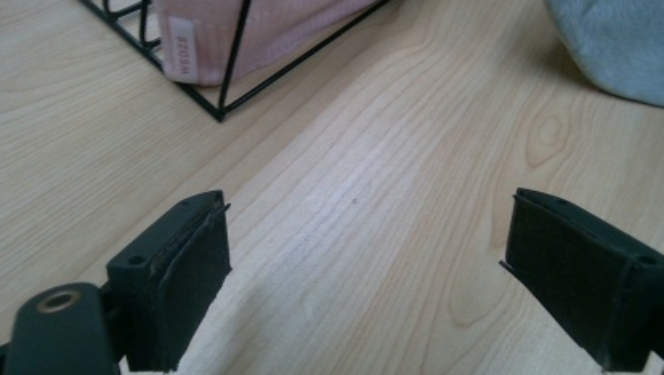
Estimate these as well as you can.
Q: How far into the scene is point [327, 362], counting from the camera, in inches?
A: Approximately 5 in
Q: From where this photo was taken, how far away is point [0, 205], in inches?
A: Approximately 6 in
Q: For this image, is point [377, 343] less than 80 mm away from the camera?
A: No
